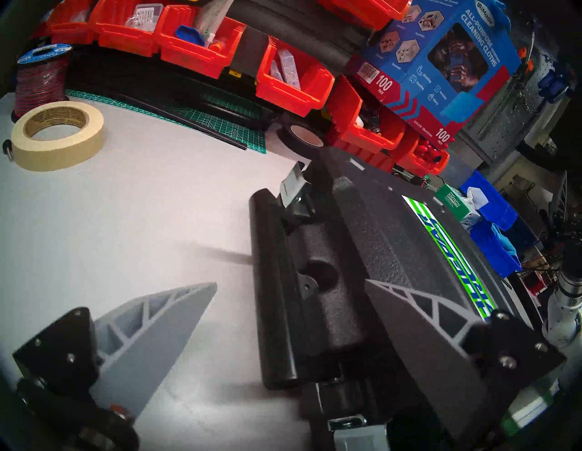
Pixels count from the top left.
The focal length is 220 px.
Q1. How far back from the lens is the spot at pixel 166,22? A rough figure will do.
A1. 21 centimeters

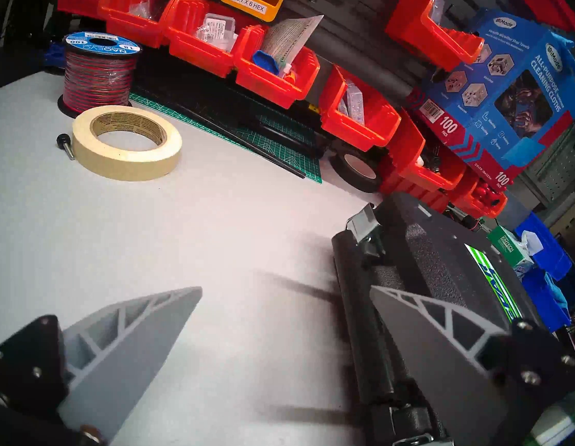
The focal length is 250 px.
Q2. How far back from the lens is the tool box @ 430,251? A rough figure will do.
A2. 18 centimeters

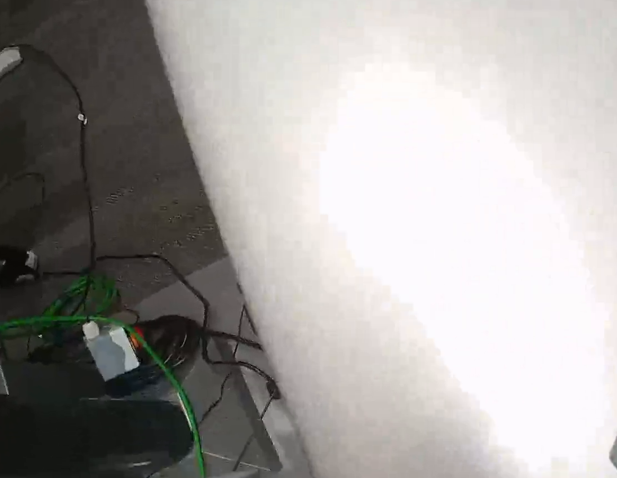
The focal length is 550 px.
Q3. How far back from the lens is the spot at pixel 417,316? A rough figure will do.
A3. 11 centimeters

